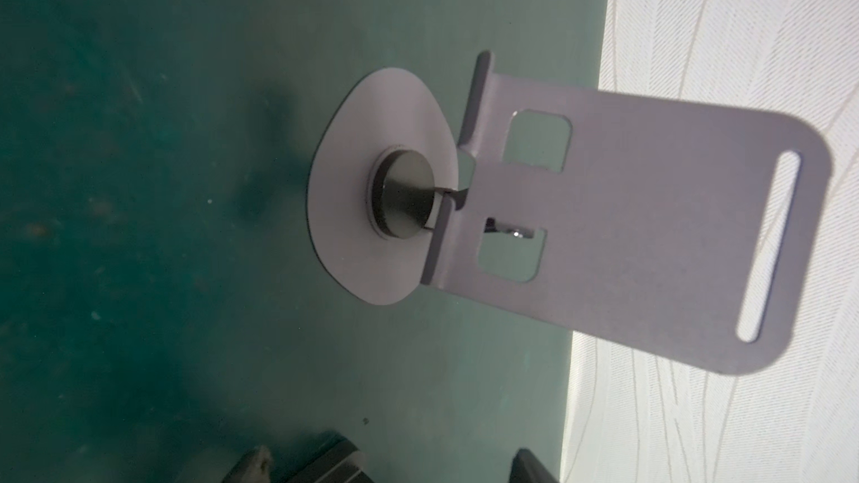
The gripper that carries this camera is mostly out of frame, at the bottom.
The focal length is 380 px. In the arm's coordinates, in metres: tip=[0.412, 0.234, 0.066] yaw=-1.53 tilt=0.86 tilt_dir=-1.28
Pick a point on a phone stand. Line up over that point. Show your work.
Phone stand: pixel (588, 212)
Going straight down, the gripper lands at: (271, 389)
Offset right in the image ≈ 0.047 m
Offset up in the image ≈ 0.058 m
Image right, in the arm's axes = (cos(yaw), sin(yaw)) = (cos(-1.53), sin(-1.53)) = (0.041, -0.999)
Image up, in the arm's axes = (-sin(yaw), cos(yaw)) = (0.999, 0.041)
Move = offset right × image right + offset up × image up = 0.047 × (0.041, -0.999) + 0.058 × (0.999, 0.041) = (0.060, -0.045) m
Goal = tip + move = (0.412, 0.234) + (0.060, -0.045) = (0.472, 0.189) m
Length of the move = √(0.060² + (-0.045)²) = 0.075 m
Already lined up (within 0.02 m)? 0.075 ≥ 0.02, so no
